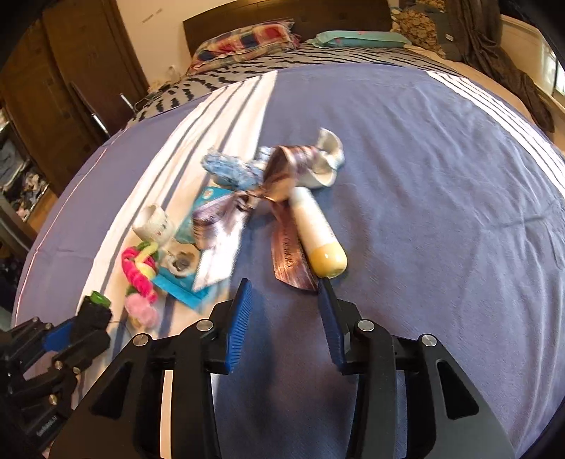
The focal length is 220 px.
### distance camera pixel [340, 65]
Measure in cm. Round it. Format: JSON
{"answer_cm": 45}

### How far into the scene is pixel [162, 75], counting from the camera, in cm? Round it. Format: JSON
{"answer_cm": 128}

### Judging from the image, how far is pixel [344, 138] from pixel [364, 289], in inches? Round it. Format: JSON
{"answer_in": 6}

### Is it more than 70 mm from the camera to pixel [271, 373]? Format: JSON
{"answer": true}

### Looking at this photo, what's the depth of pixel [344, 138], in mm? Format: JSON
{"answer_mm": 207}

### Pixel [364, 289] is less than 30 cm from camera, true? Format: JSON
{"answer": true}

